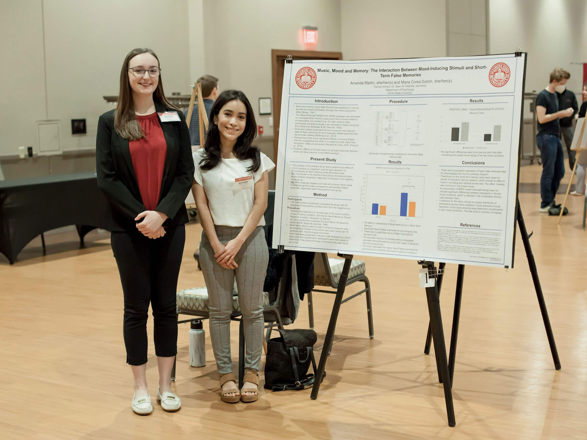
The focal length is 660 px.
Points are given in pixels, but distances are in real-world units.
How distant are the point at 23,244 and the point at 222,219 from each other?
4026 mm

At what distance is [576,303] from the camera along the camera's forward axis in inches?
171

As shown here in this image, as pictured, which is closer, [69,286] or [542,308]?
[542,308]

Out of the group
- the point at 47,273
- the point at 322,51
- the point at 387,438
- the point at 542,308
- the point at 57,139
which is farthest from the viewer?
the point at 322,51

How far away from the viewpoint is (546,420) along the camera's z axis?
2.69m

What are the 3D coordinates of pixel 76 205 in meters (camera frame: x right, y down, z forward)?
(-2.22, -0.15, 6.78)

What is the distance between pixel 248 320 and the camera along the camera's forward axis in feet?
9.87

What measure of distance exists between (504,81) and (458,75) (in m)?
0.18

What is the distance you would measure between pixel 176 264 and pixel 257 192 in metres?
0.48

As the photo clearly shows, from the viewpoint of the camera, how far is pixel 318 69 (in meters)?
2.94

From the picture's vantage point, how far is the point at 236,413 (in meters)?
2.87

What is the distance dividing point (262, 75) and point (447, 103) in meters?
8.44

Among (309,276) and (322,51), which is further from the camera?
(322,51)

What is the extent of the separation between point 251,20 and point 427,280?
8685mm

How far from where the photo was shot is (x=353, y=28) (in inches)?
467

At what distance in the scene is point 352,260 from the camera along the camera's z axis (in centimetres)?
376

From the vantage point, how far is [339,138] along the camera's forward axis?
2.90m

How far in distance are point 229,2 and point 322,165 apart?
8023 millimetres

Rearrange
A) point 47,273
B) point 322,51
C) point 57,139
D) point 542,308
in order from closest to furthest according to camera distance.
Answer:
point 542,308 → point 47,273 → point 57,139 → point 322,51

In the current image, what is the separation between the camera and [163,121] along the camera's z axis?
2.80 meters

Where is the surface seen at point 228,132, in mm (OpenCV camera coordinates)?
(-292, -392, 2978)

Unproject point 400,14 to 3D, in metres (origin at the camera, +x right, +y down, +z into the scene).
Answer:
(1.82, -3.49, 11.24)
